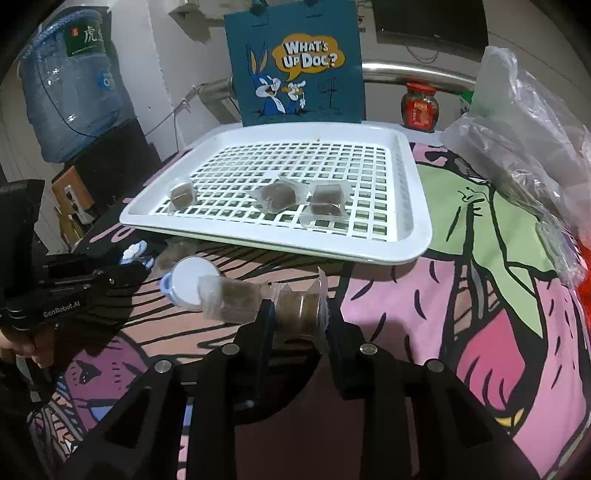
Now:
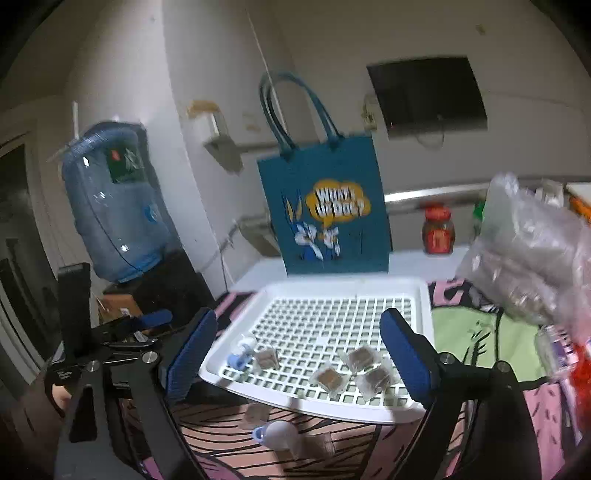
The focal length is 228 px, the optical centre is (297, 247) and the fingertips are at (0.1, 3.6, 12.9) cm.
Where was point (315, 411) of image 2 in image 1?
[246, 237]
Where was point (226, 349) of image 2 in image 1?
[157, 194]
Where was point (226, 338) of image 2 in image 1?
[157, 182]
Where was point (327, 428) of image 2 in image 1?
[265, 277]
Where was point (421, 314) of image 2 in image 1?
[399, 161]
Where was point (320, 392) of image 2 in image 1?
[260, 223]
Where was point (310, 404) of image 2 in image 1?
[241, 229]
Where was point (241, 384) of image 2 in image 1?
[163, 217]
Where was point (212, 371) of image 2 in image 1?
[136, 213]
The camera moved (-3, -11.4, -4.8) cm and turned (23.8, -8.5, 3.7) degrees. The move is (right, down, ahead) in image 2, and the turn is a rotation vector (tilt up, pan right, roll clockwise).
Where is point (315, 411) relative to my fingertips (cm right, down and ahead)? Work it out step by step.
In image 1: (246, 237)
Lens distortion: too large to triangulate
Depth ≈ 18.8 cm
Right of the camera ≈ 1.9 cm
Down from the camera ≈ 16.8 cm
From the fingertips = (right, down, depth) - fingertips = (1.9, 16.8, 18.8) - (0.1, 3.6, 12.9) = (1.8, 13.2, 5.9) cm
Between the fingers? no
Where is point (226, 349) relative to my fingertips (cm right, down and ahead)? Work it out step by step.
In image 1: (157, 194)
Lens distortion: too large to triangulate
Depth ≈ 33.3 cm
Right of the camera ≈ -11.6 cm
Down from the camera ≈ 16.7 cm
From the fingertips = (right, down, depth) - fingertips = (-11.6, 16.7, 33.3) - (0.1, 3.6, 12.9) = (-11.7, 13.1, 20.4) cm
Between the fingers? no
